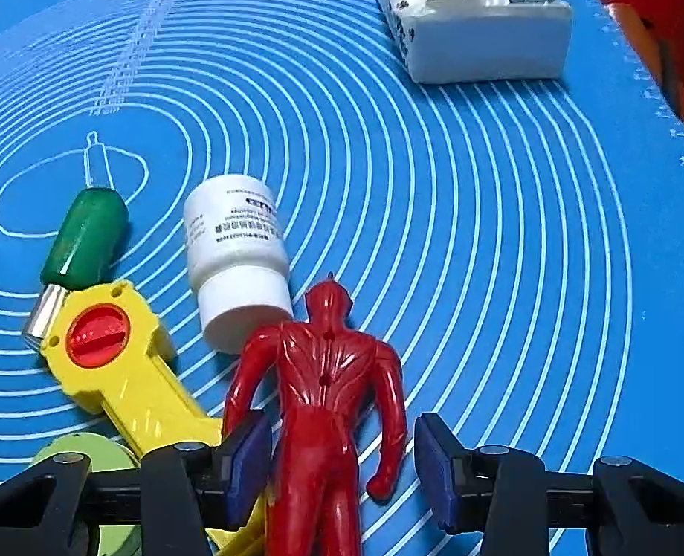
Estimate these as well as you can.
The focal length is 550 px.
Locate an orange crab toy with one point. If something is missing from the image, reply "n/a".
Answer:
n/a
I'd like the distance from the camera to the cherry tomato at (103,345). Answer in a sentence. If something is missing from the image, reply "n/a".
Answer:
n/a
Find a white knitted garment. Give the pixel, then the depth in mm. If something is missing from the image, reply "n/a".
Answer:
n/a
What's the camera depth reading for the yellow toy at (125,365)? Answer in a sentence. If something is missing from the image, reply "n/a".
Answer:
From where the picture was taken, the yellow toy at (125,365) is about 181 mm away.
